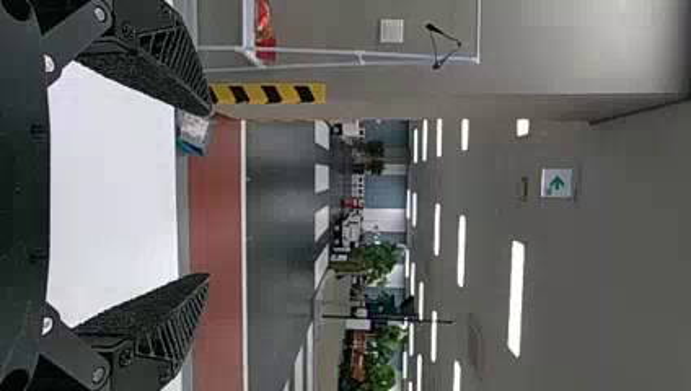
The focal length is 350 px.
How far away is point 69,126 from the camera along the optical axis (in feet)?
1.020

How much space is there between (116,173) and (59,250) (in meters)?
0.096

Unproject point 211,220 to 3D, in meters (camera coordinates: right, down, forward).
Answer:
(-0.969, 0.193, 2.537)

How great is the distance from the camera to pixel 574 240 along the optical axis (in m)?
2.825

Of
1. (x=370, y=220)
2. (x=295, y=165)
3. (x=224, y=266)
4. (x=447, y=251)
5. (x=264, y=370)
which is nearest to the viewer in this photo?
(x=224, y=266)

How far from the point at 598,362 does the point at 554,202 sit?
129.8 centimetres

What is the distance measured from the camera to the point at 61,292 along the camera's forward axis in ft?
1.004

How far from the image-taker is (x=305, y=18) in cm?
194.7

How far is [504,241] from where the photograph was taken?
4323mm

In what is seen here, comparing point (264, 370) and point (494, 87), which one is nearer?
point (494, 87)

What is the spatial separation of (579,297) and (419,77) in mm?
2200

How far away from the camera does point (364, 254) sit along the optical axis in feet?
30.787

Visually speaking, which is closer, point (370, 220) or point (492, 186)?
point (492, 186)

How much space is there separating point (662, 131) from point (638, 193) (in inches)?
15.46

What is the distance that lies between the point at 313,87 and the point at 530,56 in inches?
45.86

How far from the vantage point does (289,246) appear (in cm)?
471.8

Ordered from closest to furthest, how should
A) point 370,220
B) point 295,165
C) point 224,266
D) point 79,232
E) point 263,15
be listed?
1. point 79,232
2. point 263,15
3. point 224,266
4. point 295,165
5. point 370,220

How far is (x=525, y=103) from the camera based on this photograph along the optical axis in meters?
2.069

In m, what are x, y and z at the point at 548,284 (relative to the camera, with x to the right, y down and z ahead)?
(1.864, 0.831, 3.223)

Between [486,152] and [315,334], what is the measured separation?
441.0cm

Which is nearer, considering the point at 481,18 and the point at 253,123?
the point at 481,18

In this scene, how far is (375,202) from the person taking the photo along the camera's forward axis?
11.638m

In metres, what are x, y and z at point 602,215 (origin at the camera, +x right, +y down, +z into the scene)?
(1.821, 0.155, 2.483)
